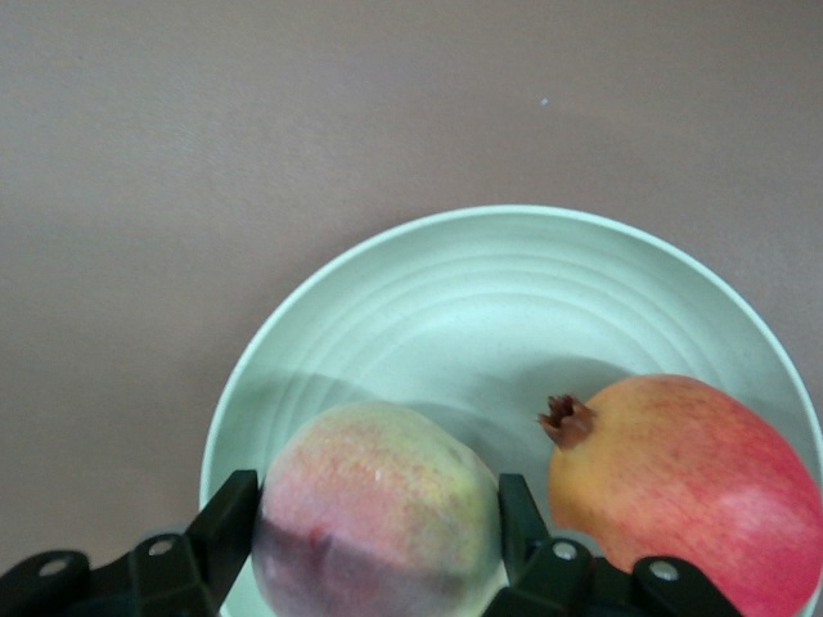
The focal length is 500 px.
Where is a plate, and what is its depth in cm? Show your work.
Pixel: (464, 315)
Edge pixels: (242, 354), (786, 354)
Apparent size = 786 - 242 = 544 px
Actual size ~ 19.0 cm
Depth = focal length * actual size / apparent size = 500 * 19.0 / 544 = 17.5 cm
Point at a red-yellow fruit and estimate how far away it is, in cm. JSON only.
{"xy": [666, 468], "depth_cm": 13.7}
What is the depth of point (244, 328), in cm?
20.1
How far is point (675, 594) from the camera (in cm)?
9.4
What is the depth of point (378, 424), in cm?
15.5
